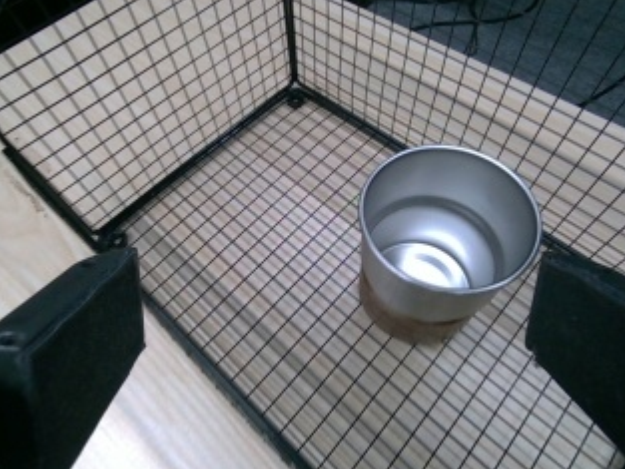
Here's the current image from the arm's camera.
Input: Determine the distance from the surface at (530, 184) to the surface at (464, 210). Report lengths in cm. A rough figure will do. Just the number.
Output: 10
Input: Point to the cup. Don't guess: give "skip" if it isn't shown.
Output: (450, 228)
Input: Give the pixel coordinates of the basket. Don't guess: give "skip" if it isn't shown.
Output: (198, 162)
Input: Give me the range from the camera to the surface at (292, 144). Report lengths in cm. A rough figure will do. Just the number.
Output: 33
